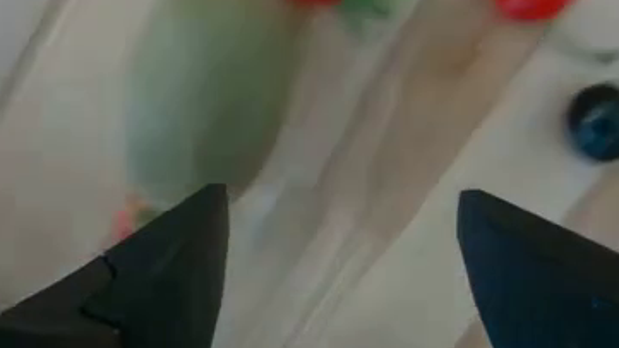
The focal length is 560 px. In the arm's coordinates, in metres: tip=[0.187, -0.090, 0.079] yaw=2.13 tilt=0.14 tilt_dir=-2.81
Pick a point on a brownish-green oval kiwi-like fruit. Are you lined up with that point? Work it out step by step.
Brownish-green oval kiwi-like fruit: pixel (208, 108)
Where the gripper would land: (317, 118)
Gap right in the picture: about -0.032 m
Gap up in the picture: about 0.012 m
Picture right, in the arm's axes = (cos(yaw), sin(yaw)) = (cos(2.13), sin(2.13)) = (-0.531, 0.848)
Picture up, in the arm's axes = (-sin(yaw), cos(yaw)) = (-0.848, -0.531)
Move = gap right * picture right + gap up * picture up = -0.032 * (-0.531, 0.848) + 0.012 * (-0.848, -0.531) = (0.007, -0.034) m
New position = tip + move = (0.187, -0.090) + (0.007, -0.034) = (0.194, -0.124) m
Length of the move = sqrt(0.007^2 + (-0.034)^2) = 0.035 m
Lined up (within 0.02 m)? 0.035 >= 0.02, so no
